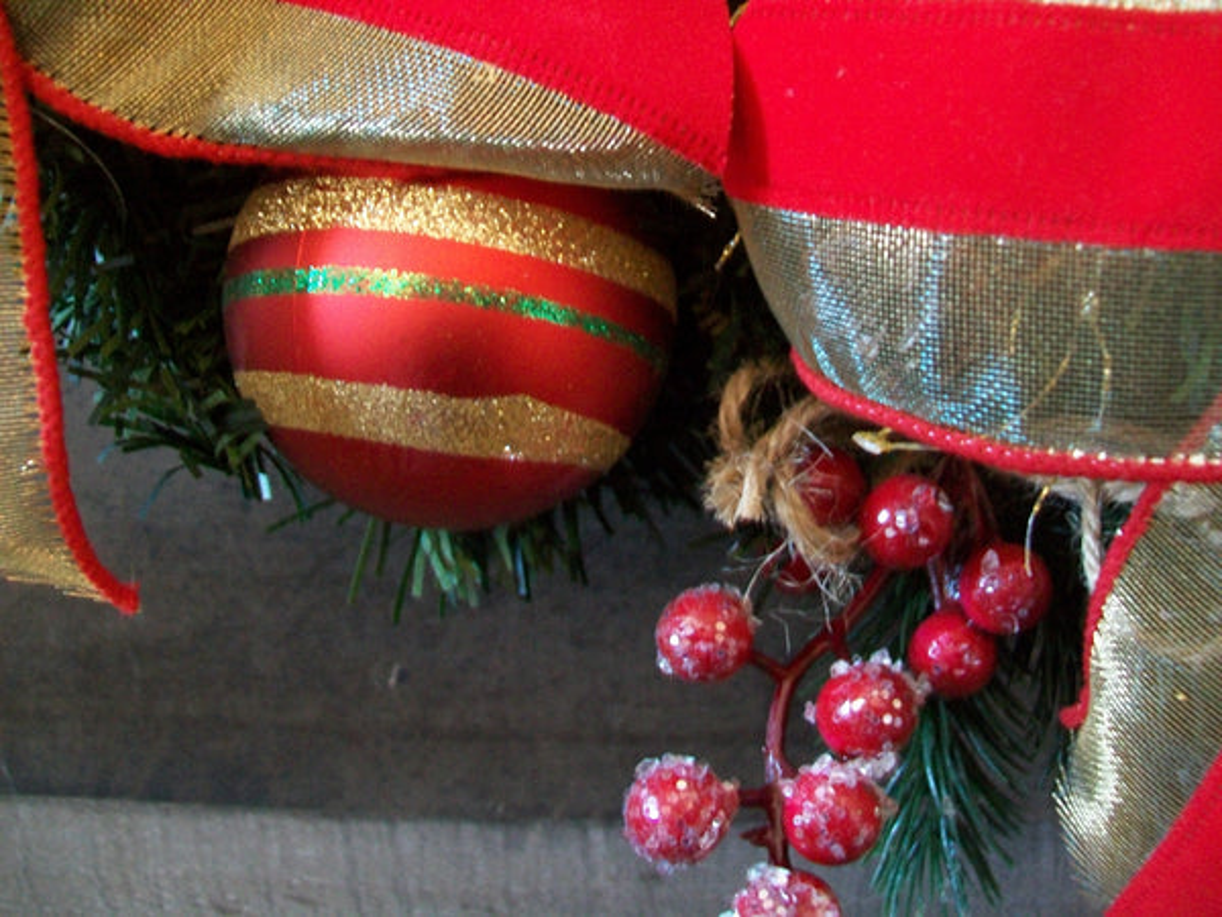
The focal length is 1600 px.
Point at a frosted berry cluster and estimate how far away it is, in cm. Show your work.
Pixel: (848, 691)
Edge pixels: (673, 867), (970, 492)
Size in pixels = sqrt((970 - 673)^2 + (867 - 492)^2) = 478 px
Physical size ≈ 6.6 cm
Depth = focal length * physical size / size in pixels = 1600 * 6.6 / 478 = 22.1 cm
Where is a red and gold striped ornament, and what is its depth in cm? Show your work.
Pixel: (445, 339)
Edge pixels: (225, 314), (664, 359)
Size in pixels = sqrt((664 - 225)^2 + (359 - 314)^2) = 441 px
Physical size ≈ 5.7 cm
Depth = focal length * physical size / size in pixels = 1600 * 5.7 / 441 = 20.7 cm
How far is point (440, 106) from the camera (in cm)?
19.3
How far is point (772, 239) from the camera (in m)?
0.194
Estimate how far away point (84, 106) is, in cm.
19.5
